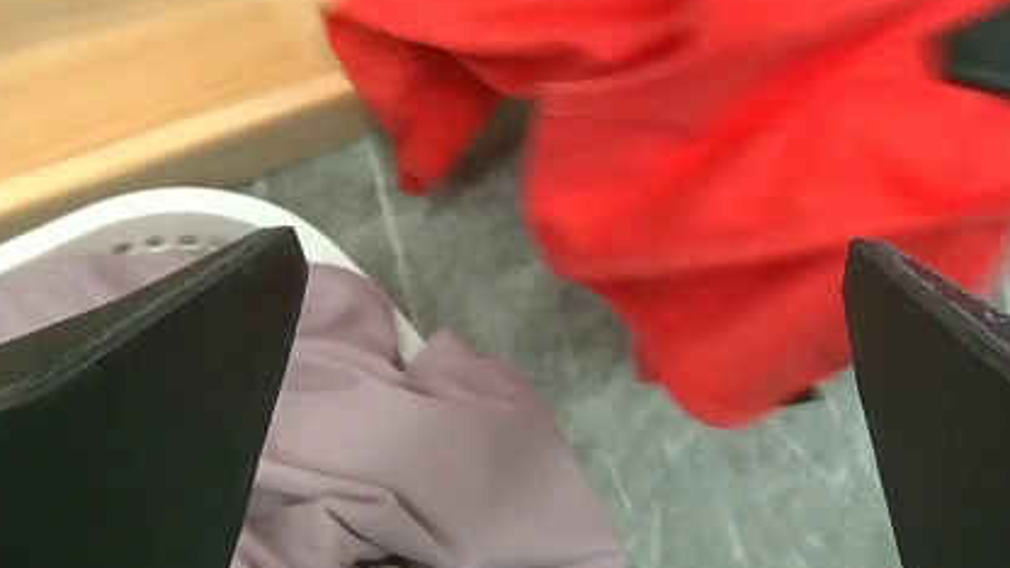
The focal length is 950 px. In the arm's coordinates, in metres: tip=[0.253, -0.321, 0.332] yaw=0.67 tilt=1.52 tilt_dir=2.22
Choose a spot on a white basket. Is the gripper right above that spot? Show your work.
White basket: at (178, 217)
Going straight down, the gripper lands at: (368, 511)
Error right in the picture ~ -0.079 m
Error up in the picture ~ 0.115 m
Picture right, in the arm's axes = (cos(yaw), sin(yaw)) = (cos(0.67), sin(0.67)) = (0.784, 0.621)
Picture up, in the arm's axes = (-sin(yaw), cos(yaw)) = (-0.621, 0.784)
Move = error right * picture right + error up * picture up = -0.079 * (0.784, 0.621) + 0.115 * (-0.621, 0.784) = (-0.133, 0.041) m
Target = tip + move = (0.253, -0.321) + (-0.133, 0.041) = (0.120, -0.280) m
Distance to move = sqrt((-0.133)**2 + 0.041**2) = 0.139 m
Lined up (within 0.02 m)? 0.139 >= 0.02, so no
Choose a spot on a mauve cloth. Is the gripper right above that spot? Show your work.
Mauve cloth: at (430, 552)
Going straight down, the gripper lands at: (368, 511)
Error right in the picture ~ 0.021 m
Error up in the picture ~ -0.008 m
Picture right, in the arm's axes = (cos(yaw), sin(yaw)) = (cos(0.67), sin(0.67)) = (0.784, 0.621)
Picture up, in the arm's axes = (-sin(yaw), cos(yaw)) = (-0.621, 0.784)
Move = error right * picture right + error up * picture up = 0.021 * (0.784, 0.621) + (-0.008) * (-0.621, 0.784) = (0.021, 0.007) m
Target = tip + move = (0.253, -0.321) + (0.021, 0.007) = (0.274, -0.314) m
Distance to move = sqrt(0.021**2 + 0.007**2) = 0.022 m
Lined up (within 0.02 m)? 0.022 >= 0.02, so no
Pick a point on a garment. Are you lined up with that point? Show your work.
Garment: at (727, 64)
Going straight down, the gripper lands at: (368, 511)
Error right in the picture ~ 0.063 m
Error up in the picture ~ 0.104 m
Picture right, in the arm's axes = (cos(yaw), sin(yaw)) = (cos(0.67), sin(0.67)) = (0.784, 0.621)
Picture up, in the arm's axes = (-sin(yaw), cos(yaw)) = (-0.621, 0.784)
Move = error right * picture right + error up * picture up = 0.063 * (0.784, 0.621) + 0.104 * (-0.621, 0.784) = (-0.015, 0.121) m
Target = tip + move = (0.253, -0.321) + (-0.015, 0.121) = (0.238, -0.200) m
Distance to move = sqrt((-0.015)**2 + 0.121**2) = 0.122 m
Lined up (within 0.02 m)? 0.122 >= 0.02, so no
